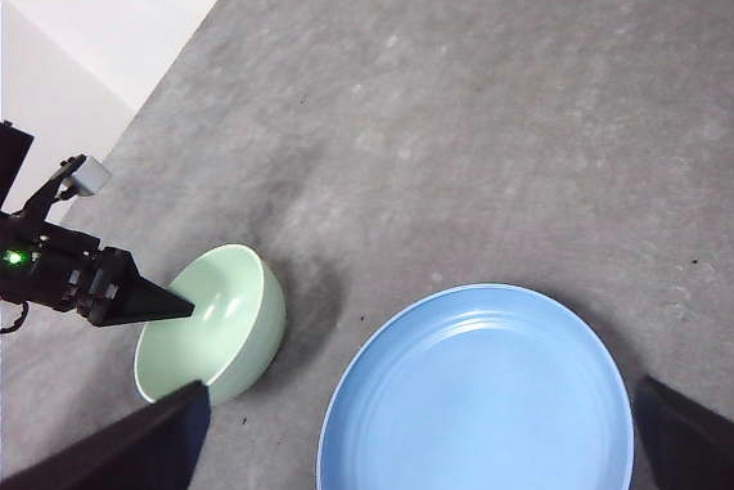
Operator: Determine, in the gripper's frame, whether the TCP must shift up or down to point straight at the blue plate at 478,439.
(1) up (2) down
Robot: 2
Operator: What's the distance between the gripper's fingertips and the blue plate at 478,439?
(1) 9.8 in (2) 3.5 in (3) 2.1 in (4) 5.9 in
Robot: 1
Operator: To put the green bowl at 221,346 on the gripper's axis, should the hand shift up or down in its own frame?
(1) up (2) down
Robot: 2
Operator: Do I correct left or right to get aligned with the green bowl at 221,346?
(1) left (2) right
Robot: 1
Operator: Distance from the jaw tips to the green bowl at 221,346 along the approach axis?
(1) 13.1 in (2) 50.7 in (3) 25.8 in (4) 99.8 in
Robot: 1
